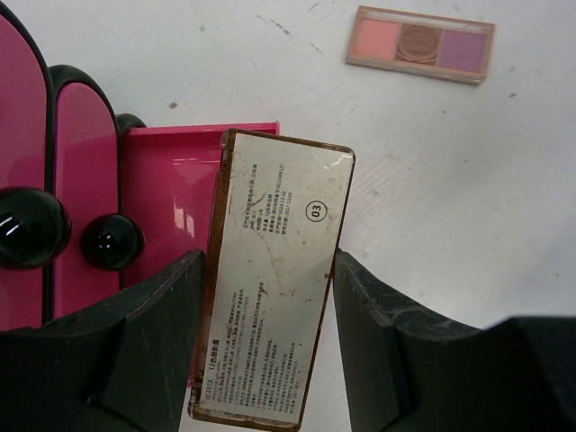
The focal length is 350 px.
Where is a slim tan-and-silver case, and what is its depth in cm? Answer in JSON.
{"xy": [274, 278], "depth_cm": 14.2}
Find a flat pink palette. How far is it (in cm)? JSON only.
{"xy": [420, 55], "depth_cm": 27.1}
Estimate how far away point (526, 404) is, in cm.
3.6
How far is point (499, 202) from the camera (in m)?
0.253
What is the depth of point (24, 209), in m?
0.119
